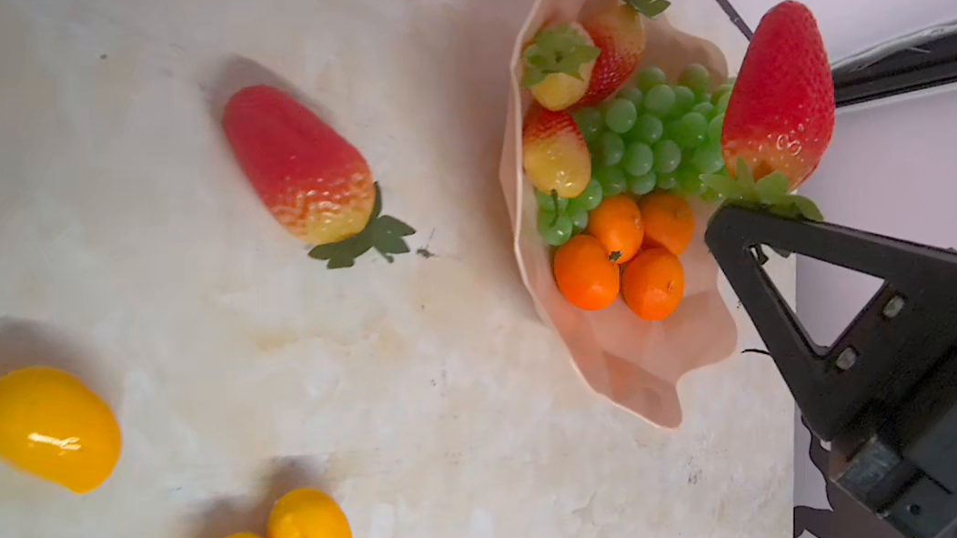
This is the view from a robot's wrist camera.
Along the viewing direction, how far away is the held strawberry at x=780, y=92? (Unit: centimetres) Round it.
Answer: Approximately 20 centimetres.
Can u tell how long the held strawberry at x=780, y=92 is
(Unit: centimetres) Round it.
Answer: close to 5 centimetres
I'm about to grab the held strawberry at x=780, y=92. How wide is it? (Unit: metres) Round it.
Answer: I'd say 0.03 metres.
